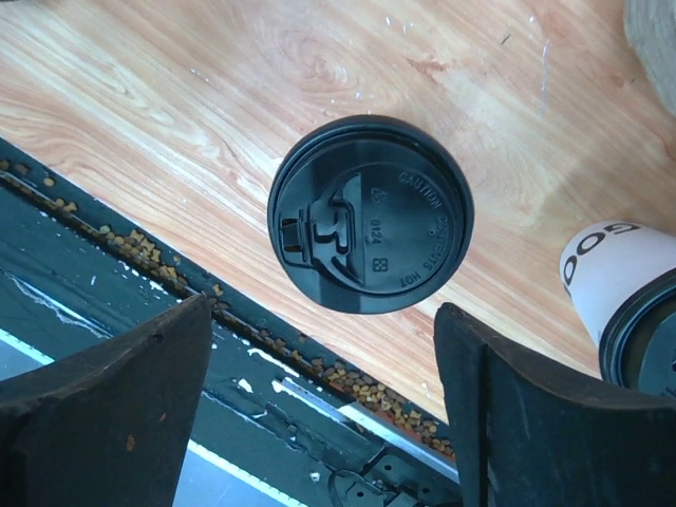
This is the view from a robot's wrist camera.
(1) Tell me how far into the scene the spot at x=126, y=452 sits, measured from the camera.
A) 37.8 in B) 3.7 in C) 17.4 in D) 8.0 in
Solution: B
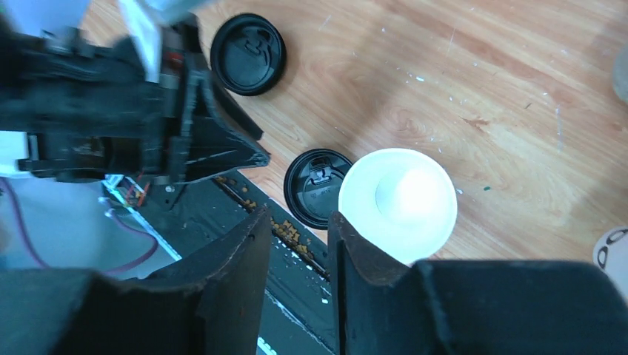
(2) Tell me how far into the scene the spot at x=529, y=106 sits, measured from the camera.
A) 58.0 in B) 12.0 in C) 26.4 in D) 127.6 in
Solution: B
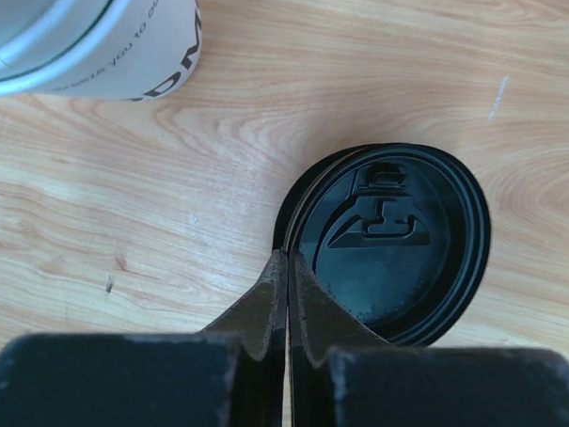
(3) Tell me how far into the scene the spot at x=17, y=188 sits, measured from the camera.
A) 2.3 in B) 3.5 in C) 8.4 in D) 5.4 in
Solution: C
